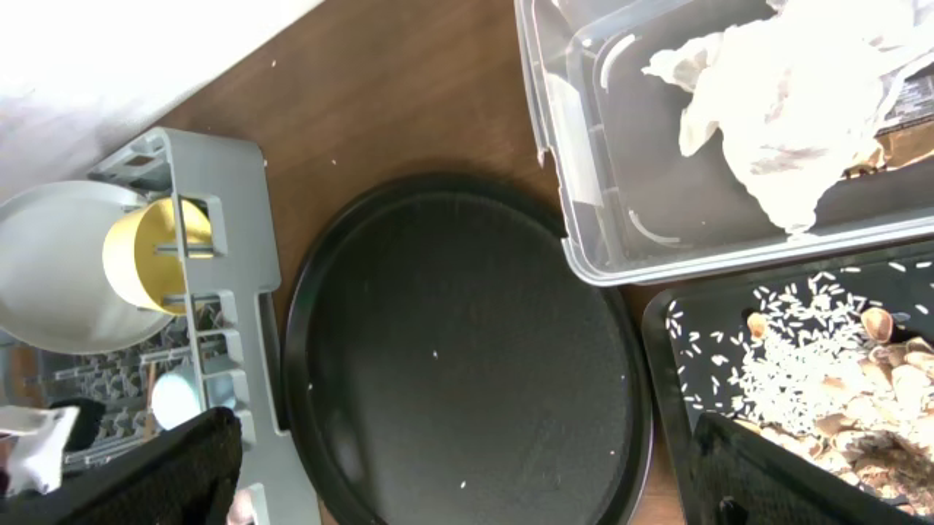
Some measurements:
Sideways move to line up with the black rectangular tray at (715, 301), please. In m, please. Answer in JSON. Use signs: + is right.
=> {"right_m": 0.164}
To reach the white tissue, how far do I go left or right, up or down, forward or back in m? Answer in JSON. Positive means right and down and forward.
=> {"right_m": 0.179, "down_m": -0.056, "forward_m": 0.205}
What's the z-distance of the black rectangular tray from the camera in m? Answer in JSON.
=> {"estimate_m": 0.308}
